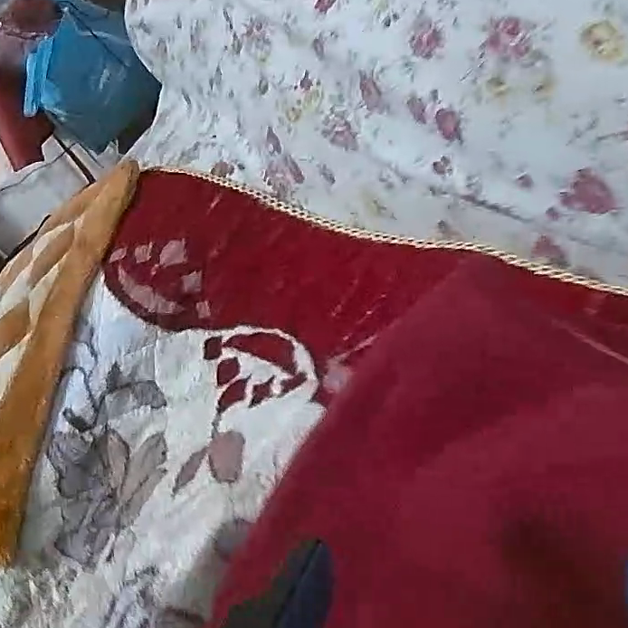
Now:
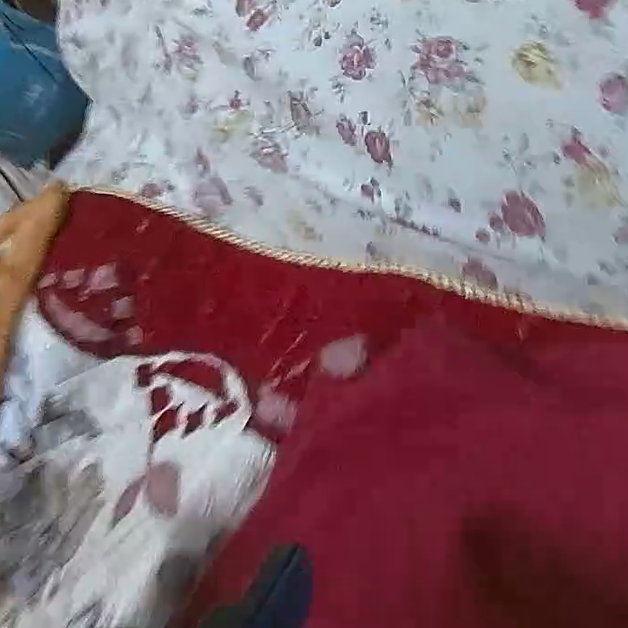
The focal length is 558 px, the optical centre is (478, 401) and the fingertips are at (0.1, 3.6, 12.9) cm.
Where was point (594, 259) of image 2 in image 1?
out of view
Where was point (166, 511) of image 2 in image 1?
[228, 479]
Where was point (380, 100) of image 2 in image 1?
[450, 79]
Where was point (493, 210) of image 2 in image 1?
[564, 187]
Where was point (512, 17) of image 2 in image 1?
out of view
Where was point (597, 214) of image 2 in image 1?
out of view
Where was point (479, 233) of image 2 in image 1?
[550, 211]
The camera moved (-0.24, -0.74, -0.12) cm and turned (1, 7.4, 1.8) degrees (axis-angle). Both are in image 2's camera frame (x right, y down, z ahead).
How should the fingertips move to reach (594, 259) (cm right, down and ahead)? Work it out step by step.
In image 1: out of view, so can't triangulate
Depth by eye ~ 26.7 cm
Right of the camera ~ 5.8 cm
Down from the camera ~ -7.1 cm
From the fingertips = (right, down, depth) - fingertips = (5.8, -7.1, 26.7) - (0.1, 3.6, 12.9) = (5.7, -10.7, 13.8) cm
Would closing now pinch that exact spot? no
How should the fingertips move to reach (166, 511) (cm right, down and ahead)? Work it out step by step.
In image 1: (228, 479)
Lens distortion: too large to triangulate
Depth by eye ~ 27.6 cm
Right of the camera ~ -17.7 cm
Down from the camera ~ 6.3 cm
From the fingertips = (right, down, depth) - fingertips = (-17.7, 6.3, 27.6) - (0.1, 3.6, 12.9) = (-17.8, 2.7, 14.7) cm
Would closing now pinch that exact spot? no
